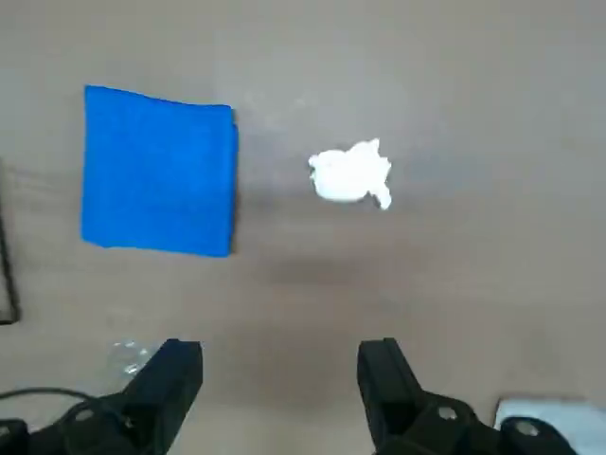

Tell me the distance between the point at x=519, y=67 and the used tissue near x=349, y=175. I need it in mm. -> 236 mm
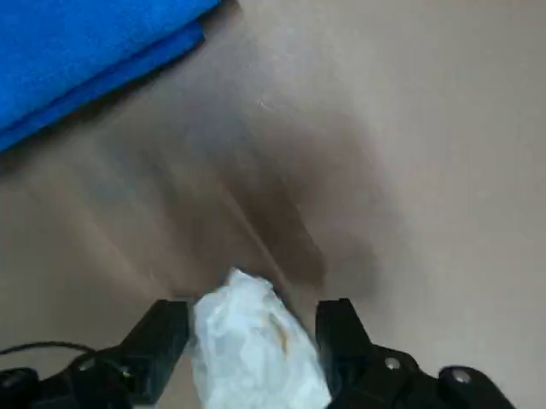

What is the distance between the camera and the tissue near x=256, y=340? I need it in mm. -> 137 mm
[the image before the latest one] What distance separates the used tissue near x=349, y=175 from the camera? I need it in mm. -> 446 mm
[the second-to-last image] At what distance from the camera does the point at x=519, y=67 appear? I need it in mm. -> 429 mm
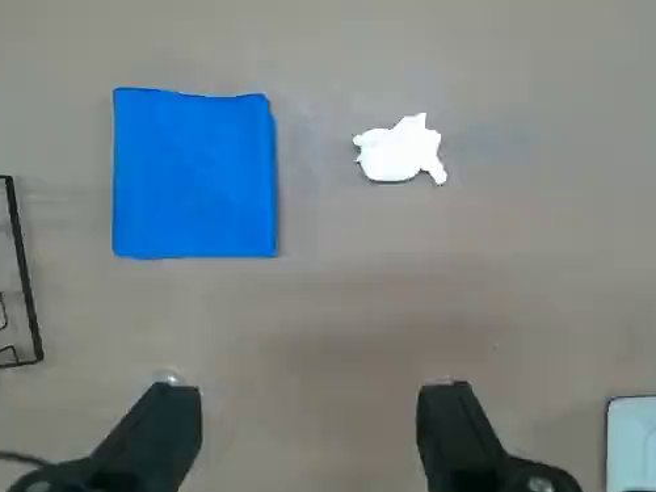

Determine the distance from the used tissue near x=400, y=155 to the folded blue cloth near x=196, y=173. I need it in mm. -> 230 mm
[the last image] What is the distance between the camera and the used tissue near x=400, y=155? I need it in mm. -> 572 mm
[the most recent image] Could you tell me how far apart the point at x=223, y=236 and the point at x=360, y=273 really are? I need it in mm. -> 164 mm
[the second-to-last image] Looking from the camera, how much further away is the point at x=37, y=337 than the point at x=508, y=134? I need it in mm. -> 36 mm
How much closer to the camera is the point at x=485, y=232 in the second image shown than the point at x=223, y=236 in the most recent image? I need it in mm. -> 417 mm
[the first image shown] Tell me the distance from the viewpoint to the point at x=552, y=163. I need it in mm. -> 454 mm
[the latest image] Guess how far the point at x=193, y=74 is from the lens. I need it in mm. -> 579 mm
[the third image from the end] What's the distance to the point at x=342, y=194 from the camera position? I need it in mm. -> 452 mm
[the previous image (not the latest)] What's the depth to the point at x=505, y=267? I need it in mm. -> 161 mm
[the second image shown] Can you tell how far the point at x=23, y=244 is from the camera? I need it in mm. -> 169 mm
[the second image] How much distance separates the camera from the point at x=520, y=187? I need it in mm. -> 151 mm
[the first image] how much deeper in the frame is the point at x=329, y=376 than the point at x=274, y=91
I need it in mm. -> 85 mm
